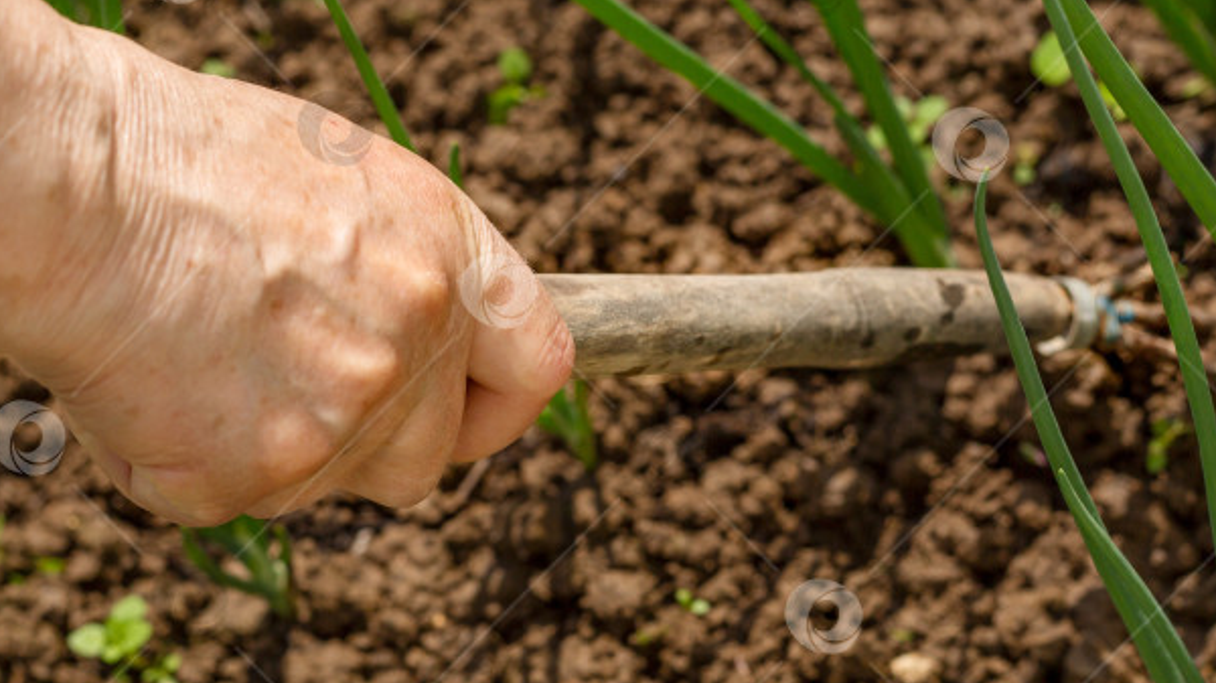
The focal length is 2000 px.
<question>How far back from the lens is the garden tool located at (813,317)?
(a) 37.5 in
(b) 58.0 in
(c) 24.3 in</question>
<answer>(c)</answer>
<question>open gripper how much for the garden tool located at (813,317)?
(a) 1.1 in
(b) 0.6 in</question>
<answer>(a)</answer>
